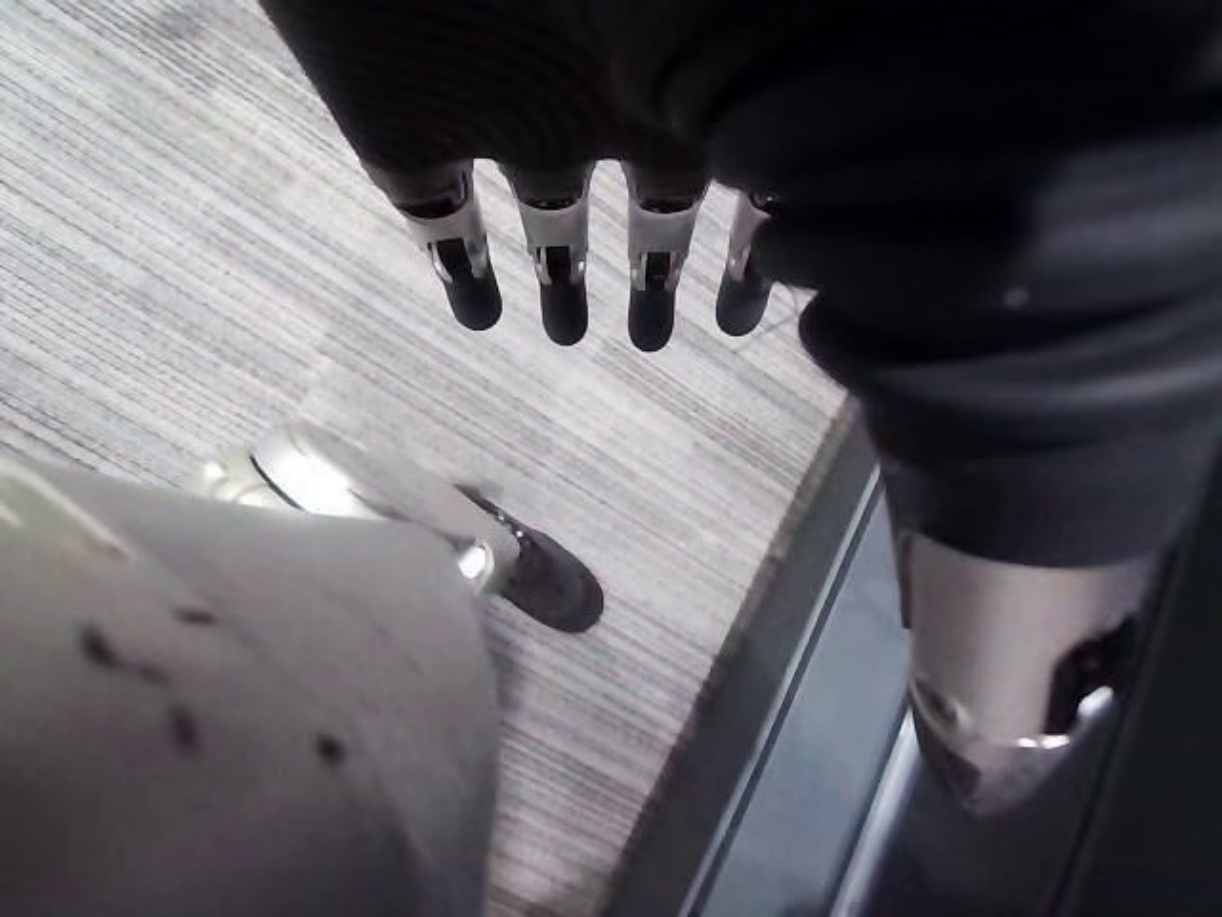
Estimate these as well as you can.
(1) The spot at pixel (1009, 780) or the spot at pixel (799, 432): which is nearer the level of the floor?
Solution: The spot at pixel (799, 432).
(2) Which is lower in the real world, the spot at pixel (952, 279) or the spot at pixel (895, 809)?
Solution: The spot at pixel (895, 809).
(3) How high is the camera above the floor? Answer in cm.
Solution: 54.3 centimetres.
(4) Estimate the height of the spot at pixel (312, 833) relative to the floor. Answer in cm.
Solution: 44.7 centimetres.
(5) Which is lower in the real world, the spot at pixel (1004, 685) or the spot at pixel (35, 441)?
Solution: The spot at pixel (35, 441).
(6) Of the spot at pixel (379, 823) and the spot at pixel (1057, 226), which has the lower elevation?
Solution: The spot at pixel (379, 823).
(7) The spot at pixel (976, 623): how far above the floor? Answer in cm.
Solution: 48.1 centimetres.
